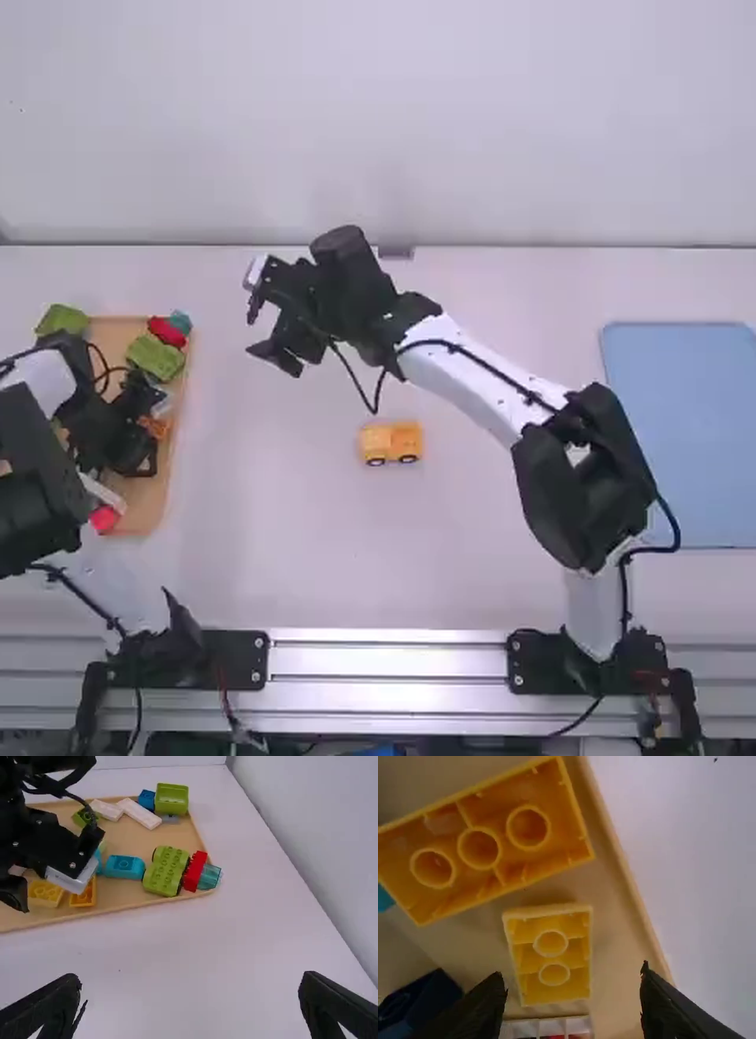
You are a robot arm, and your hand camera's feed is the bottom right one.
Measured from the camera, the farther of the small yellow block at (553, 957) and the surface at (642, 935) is the surface at (642, 935).
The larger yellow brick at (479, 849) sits 7.6 cm from the camera.
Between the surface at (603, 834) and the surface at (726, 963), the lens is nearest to the surface at (603, 834).
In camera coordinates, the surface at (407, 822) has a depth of 6.7 cm.
